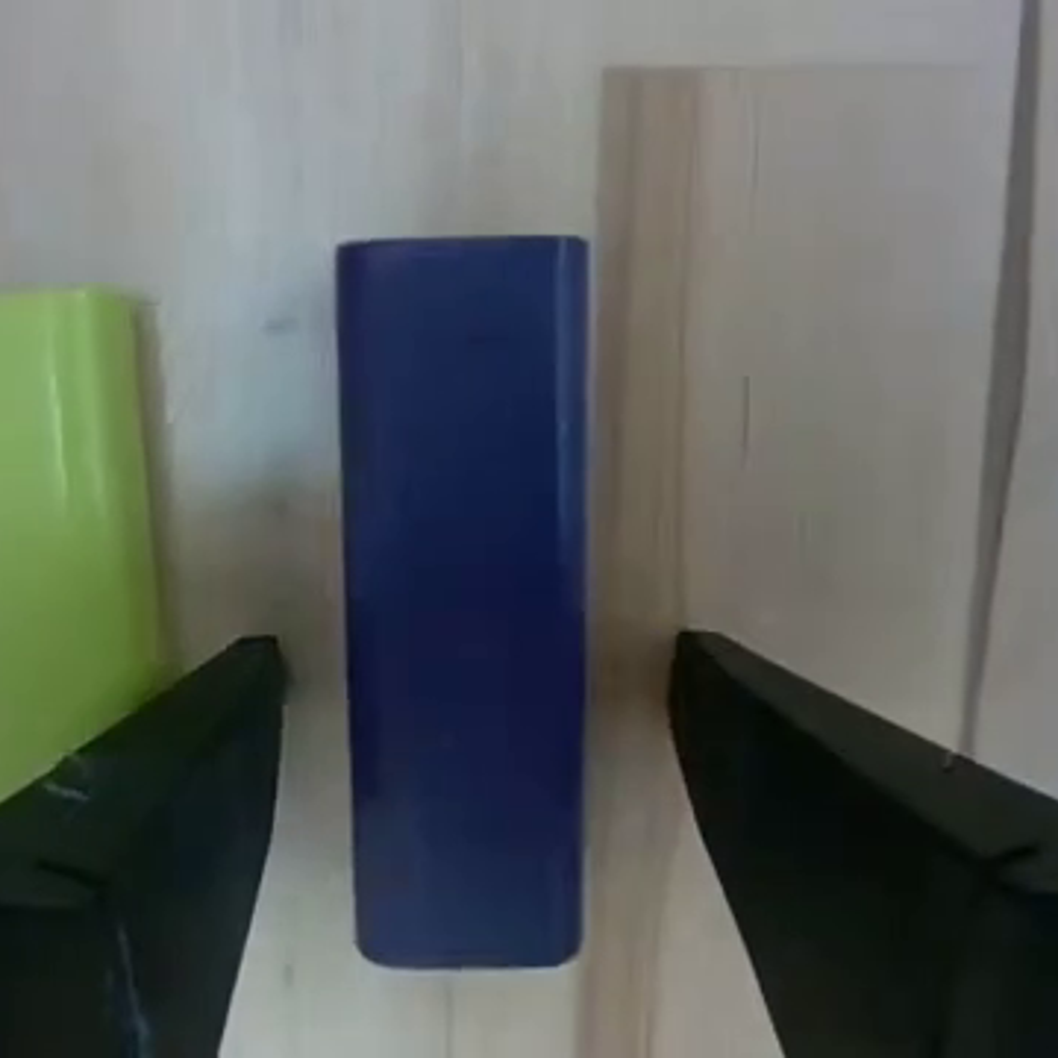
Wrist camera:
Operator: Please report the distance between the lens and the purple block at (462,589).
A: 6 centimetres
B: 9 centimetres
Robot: B
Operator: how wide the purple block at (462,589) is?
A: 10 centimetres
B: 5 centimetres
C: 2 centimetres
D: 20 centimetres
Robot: C
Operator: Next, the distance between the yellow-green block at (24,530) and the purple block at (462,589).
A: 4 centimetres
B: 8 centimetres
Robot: A
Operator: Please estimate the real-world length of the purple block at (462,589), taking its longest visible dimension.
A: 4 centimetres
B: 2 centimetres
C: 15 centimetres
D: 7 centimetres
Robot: D
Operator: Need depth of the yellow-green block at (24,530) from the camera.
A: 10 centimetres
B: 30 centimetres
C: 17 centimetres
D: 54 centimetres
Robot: A
